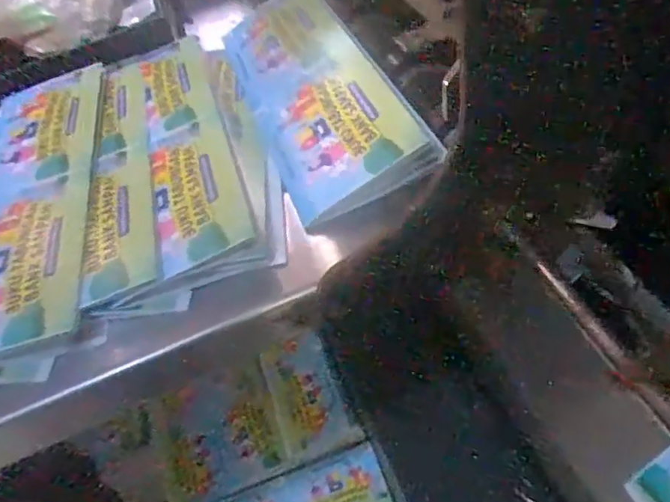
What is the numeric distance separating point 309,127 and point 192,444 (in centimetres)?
76.9

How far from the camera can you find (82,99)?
0.52 m

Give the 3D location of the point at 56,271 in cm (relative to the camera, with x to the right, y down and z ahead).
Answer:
(-19.5, 1.4, 39.4)

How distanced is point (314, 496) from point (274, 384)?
19.8 centimetres

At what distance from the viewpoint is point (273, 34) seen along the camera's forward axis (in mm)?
556

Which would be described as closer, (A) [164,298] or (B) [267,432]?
(A) [164,298]

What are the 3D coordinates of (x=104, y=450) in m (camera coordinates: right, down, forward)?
(-0.445, 0.384, 1.096)

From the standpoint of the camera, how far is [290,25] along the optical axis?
559 millimetres

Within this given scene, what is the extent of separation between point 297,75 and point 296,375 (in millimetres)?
636

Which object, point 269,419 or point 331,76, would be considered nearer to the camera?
point 331,76

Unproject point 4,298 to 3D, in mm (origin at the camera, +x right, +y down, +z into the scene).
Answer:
(-226, 32, 385)

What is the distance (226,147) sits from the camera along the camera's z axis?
44.4 cm

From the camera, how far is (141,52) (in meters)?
0.58

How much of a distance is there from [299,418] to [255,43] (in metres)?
0.66

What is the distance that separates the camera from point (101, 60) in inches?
22.09

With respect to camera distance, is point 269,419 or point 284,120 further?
point 269,419

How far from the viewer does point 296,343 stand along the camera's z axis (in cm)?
102.9

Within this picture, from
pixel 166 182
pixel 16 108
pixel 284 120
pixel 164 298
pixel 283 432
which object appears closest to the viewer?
pixel 164 298

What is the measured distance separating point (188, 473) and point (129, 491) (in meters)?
0.23

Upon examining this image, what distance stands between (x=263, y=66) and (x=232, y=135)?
0.12 meters

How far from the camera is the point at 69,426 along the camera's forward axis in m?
1.02

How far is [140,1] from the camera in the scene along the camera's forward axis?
0.63 metres

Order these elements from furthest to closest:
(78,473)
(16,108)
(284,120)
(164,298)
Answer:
(78,473) → (16,108) → (284,120) → (164,298)
